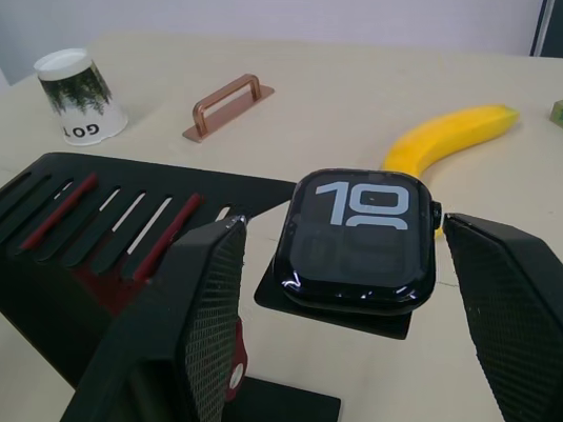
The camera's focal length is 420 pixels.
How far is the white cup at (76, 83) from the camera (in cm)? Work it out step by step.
Physical size ~ 10.8 cm
Edges: (62, 50), (101, 140)
Size in pixels = sqrt((101 - 62)**2 + (140 - 50)**2) = 98 px
Distance = focal length * physical size / size in pixels = 420 * 10.8 / 98 = 46.3 cm
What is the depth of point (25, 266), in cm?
13.2
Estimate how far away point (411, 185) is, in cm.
11.1
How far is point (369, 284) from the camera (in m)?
0.09
